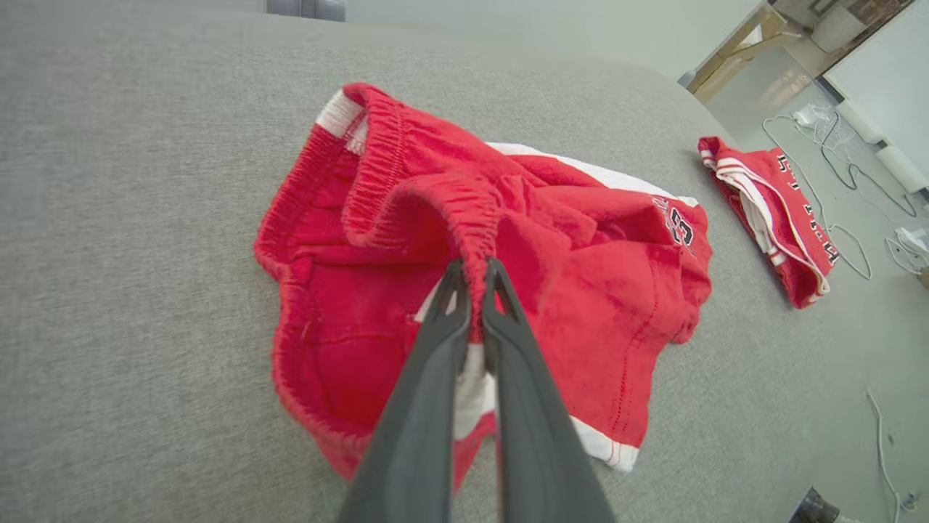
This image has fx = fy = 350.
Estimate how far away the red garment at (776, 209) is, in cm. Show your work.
Physical size: about 15.9 cm
Endpoints: (739, 151), (828, 291)
Size in pixels = sqrt((828 - 739)^2 + (291 - 151)^2) = 166 px
Distance = focal length * physical size / size in pixels = 350 * 15.9 / 166 = 33.5 cm
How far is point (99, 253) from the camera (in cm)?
13.8
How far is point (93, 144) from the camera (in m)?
0.158
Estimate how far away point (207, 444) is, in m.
0.124
